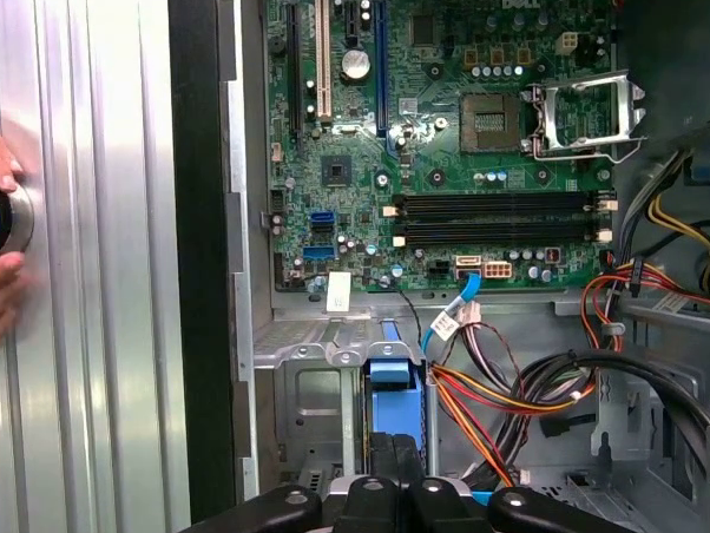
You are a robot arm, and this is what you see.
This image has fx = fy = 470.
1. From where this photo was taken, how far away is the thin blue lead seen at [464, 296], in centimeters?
It's 28.4 cm away.
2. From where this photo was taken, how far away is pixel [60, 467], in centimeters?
It's 36.5 cm away.
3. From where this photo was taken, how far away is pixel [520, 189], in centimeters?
It's 33.1 cm away.
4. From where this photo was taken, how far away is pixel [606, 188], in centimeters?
It's 32.7 cm away.
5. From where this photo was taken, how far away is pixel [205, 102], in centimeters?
It's 18.0 cm away.
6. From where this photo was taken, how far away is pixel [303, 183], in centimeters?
It's 33.4 cm away.
